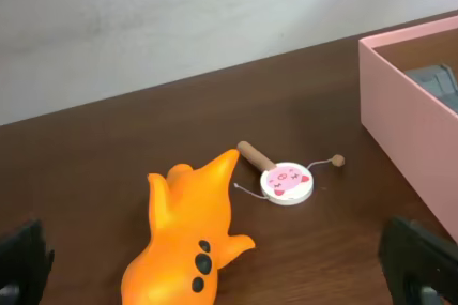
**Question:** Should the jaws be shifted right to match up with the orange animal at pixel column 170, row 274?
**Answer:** no

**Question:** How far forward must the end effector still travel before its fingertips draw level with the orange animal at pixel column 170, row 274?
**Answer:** 7.6 cm

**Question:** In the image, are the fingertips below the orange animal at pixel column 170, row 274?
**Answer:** no

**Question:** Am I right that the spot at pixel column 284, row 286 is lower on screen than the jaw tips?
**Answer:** yes

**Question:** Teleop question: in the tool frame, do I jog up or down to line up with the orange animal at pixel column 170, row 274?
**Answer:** down

